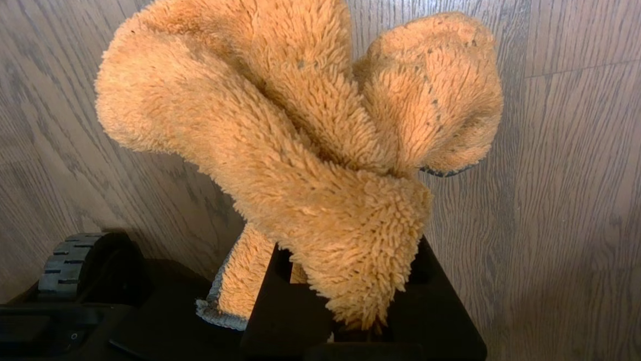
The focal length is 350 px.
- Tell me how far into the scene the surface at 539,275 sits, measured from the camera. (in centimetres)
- Roughly 53.2 cm from the viewpoint.
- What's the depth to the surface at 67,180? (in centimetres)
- About 48.5 cm from the camera.
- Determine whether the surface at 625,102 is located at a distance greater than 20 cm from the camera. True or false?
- True.
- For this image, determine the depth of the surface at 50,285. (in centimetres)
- It's roughly 41.3 cm from the lens.
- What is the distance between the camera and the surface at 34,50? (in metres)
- Depth: 0.410 m.
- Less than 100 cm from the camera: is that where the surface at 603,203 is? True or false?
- True.
